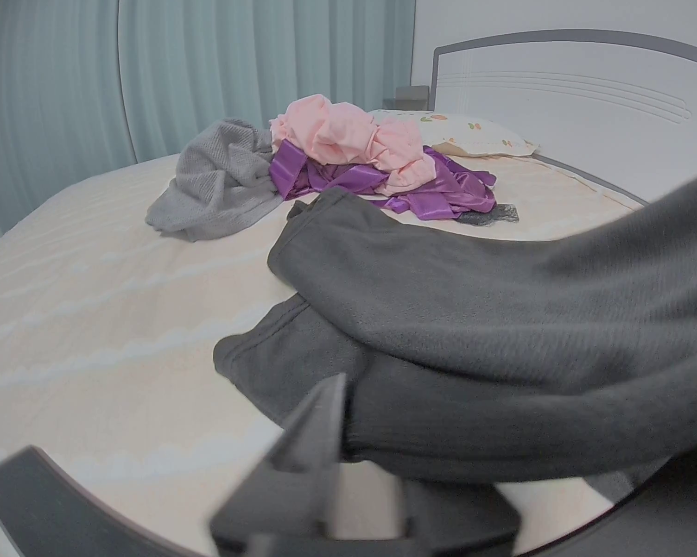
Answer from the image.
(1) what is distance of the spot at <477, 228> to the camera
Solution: Roughly 24.3 centimeters.
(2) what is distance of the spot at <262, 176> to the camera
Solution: Roughly 28.5 centimeters.
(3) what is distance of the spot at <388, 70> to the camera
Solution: Roughly 115.5 centimeters.
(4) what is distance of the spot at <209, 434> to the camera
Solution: Roughly 9.6 centimeters.
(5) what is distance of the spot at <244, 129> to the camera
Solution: Roughly 25.9 centimeters.
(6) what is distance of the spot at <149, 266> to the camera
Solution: Roughly 19.8 centimeters.
